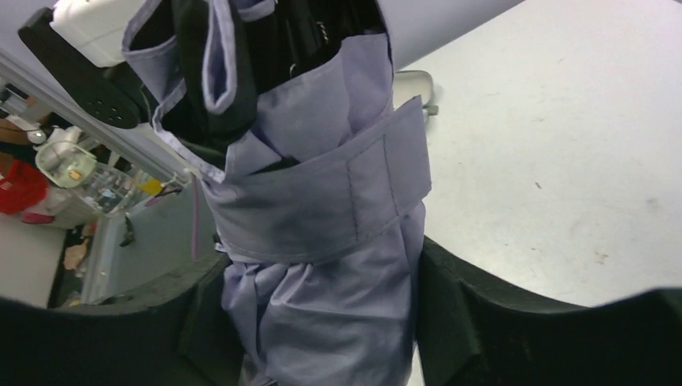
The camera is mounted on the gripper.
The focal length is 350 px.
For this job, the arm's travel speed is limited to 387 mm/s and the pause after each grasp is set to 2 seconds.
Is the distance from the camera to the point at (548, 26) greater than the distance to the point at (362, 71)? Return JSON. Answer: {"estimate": true}
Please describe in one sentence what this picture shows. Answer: A greyish-purple fabric item with a wide band around it and black objects in its open top is seen close up between dark gripper fingers, with a pale surface on the right and a cluttered area on the left.
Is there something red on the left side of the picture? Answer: Yes, there is.
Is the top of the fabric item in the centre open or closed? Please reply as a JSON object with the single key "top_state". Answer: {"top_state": "open"}
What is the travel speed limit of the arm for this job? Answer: The travel speed of the arm is limited to 387 mm/s.
